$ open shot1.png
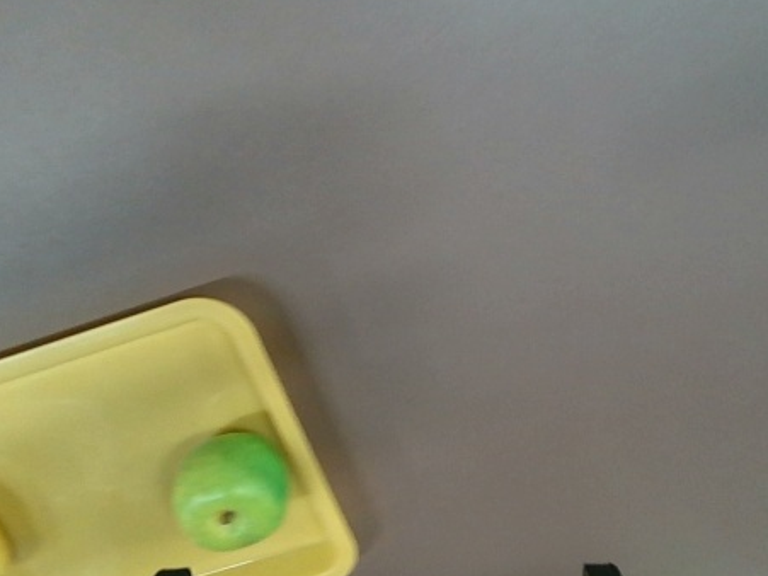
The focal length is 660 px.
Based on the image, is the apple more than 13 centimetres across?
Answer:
No.
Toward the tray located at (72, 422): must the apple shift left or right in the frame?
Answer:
Left.
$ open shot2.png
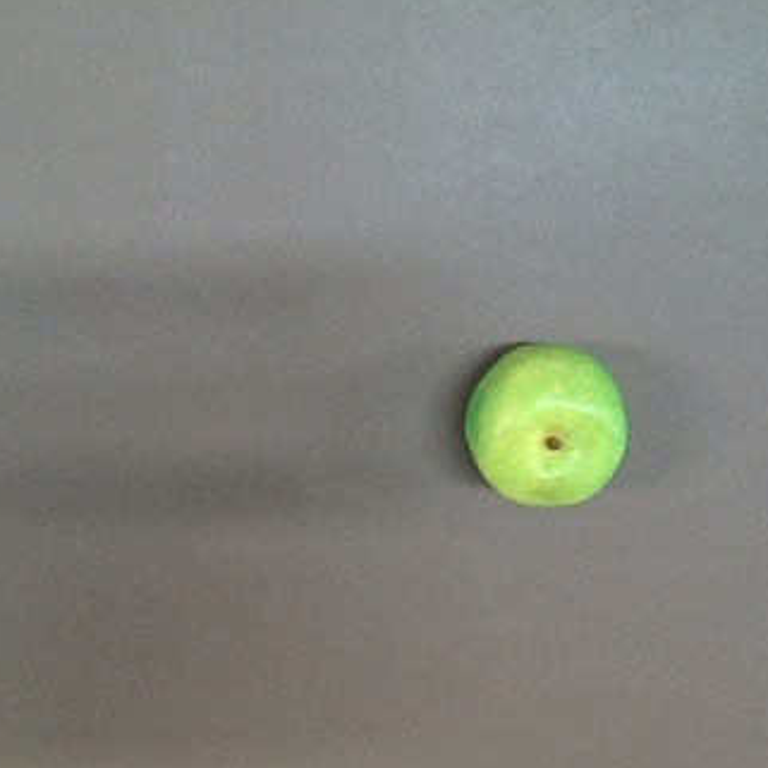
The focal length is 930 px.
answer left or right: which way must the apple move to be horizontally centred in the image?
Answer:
Left.
